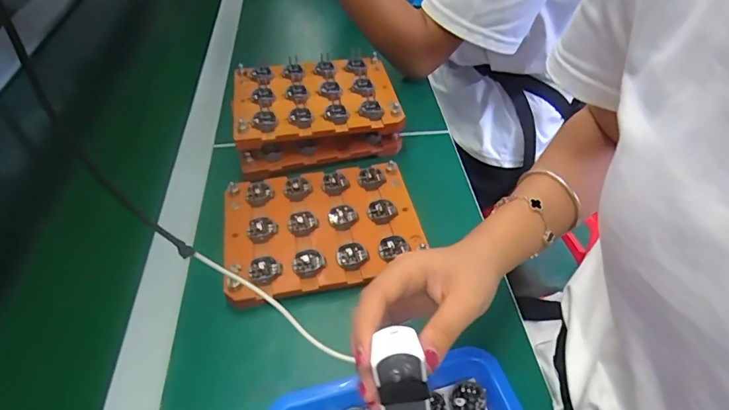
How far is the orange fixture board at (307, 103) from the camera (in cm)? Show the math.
Opposite edges: (232, 111), (397, 96)
Actual span ≈ 19.8 cm
Apparent span = √((397 − 232)² + (111 − 96)²) = 166 px
Focal length ≈ 460 px
Distance from the camera = focal length × actual span / apparent span = 460 × 19.8 / 166 = 54.9 cm
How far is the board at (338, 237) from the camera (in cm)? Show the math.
Opposite edges: (224, 248), (420, 221)
Actual span ≈ 19.7 cm
Apparent span = √((420 − 224)² + (248 − 221)²) = 198 px
Distance from the camera = focal length × actual span / apparent span = 460 × 19.7 / 198 = 45.8 cm
